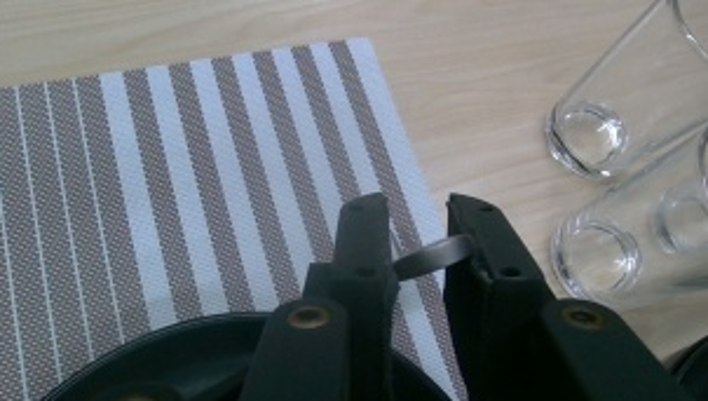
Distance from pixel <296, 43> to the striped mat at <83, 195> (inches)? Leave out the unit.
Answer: 5.6
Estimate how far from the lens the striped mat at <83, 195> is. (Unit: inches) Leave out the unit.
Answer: 9.5
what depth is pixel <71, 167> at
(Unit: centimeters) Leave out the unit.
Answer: 24.5
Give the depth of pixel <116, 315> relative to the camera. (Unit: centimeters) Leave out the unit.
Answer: 22.5
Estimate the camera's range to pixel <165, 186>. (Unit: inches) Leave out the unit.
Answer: 9.9
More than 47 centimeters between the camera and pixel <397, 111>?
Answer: no
